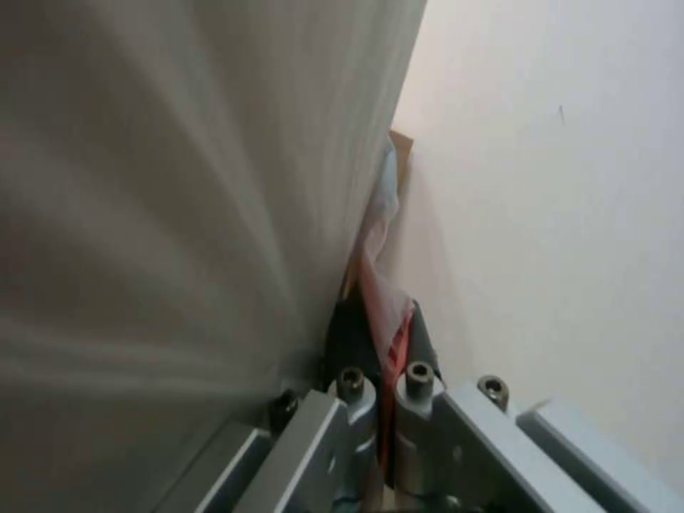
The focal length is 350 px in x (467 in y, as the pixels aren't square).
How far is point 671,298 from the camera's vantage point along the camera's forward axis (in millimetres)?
441

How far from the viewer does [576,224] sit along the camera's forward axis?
47.4cm

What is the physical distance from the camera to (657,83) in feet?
1.38

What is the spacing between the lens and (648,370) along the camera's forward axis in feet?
1.51

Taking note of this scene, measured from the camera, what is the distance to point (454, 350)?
1.865ft

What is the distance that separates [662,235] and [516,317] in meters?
0.19

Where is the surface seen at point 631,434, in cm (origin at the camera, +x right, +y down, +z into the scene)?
(40.7, 18.6, 47.9)

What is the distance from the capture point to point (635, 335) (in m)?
0.46

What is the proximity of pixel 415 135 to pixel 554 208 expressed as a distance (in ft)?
0.70

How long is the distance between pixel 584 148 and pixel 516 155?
0.08 metres

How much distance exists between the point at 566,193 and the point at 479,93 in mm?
160

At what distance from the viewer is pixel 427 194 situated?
0.55 meters

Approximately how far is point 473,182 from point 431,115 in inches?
3.97

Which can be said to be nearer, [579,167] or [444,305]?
[579,167]

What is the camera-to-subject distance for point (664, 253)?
43.8 centimetres

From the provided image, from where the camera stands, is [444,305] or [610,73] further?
[444,305]

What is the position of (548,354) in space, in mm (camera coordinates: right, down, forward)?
(308, 107, 510)

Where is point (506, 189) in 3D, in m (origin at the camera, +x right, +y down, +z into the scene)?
(0.241, -0.076, 0.504)

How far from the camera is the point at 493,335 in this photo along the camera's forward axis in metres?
0.54

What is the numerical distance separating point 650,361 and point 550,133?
26.6 cm
